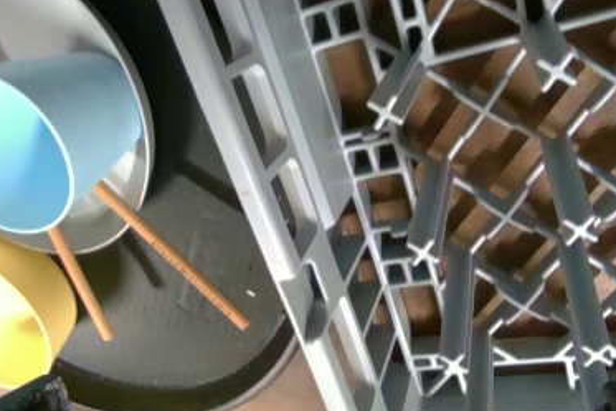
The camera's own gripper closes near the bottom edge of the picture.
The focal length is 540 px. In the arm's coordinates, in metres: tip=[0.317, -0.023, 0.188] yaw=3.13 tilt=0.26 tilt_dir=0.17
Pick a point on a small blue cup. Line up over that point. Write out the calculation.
Small blue cup: pixel (4, 131)
Spot straight below the gripper: (426, 106)
Error right in the image ~ -0.204 m
Error up in the image ~ -0.013 m
Image right, in the arm's axes = (cos(yaw), sin(yaw)) = (cos(3.13), sin(3.13)) = (-1.000, 0.012)
Image up, in the arm's axes = (-sin(yaw), cos(yaw)) = (-0.012, -1.000)
Move = error right * image right + error up * image up = -0.204 * (-1.000, 0.012) + (-0.013) * (-0.012, -1.000) = (0.204, 0.011) m
Target = tip + move = (0.317, -0.023) + (0.204, 0.011) = (0.521, -0.012) m
Length of the move = sqrt(0.204**2 + 0.011**2) = 0.204 m
Lined up before moving (within 0.02 m)? 0.204 >= 0.02, so no
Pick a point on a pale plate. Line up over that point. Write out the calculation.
Pale plate: pixel (22, 15)
Spot straight below the gripper: (426, 106)
Error right in the image ~ -0.223 m
Error up in the image ~ 0.035 m
Image right, in the arm's axes = (cos(yaw), sin(yaw)) = (cos(3.13), sin(3.13)) = (-1.000, 0.012)
Image up, in the arm's axes = (-sin(yaw), cos(yaw)) = (-0.012, -1.000)
Move = error right * image right + error up * image up = -0.223 * (-1.000, 0.012) + 0.035 * (-0.012, -1.000) = (0.223, -0.038) m
Target = tip + move = (0.317, -0.023) + (0.223, -0.038) = (0.540, -0.061) m
Length of the move = sqrt(0.223**2 + (-0.038)**2) = 0.226 m
Lined up before moving (within 0.02 m)? 0.226 >= 0.02, so no
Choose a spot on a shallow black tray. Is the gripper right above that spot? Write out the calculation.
Shallow black tray: pixel (184, 367)
Spot straight below the gripper: (426, 106)
Error right in the image ~ -0.162 m
Error up in the image ~ -0.214 m
Image right, in the arm's axes = (cos(yaw), sin(yaw)) = (cos(3.13), sin(3.13)) = (-1.000, 0.012)
Image up, in the arm's axes = (-sin(yaw), cos(yaw)) = (-0.012, -1.000)
Move = error right * image right + error up * image up = -0.162 * (-1.000, 0.012) + (-0.214) * (-0.012, -1.000) = (0.165, 0.212) m
Target = tip + move = (0.317, -0.023) + (0.165, 0.212) = (0.482, 0.189) m
Length of the move = sqrt(0.165**2 + 0.212**2) = 0.269 m
Lined up (within 0.02 m)? 0.269 >= 0.02, so no
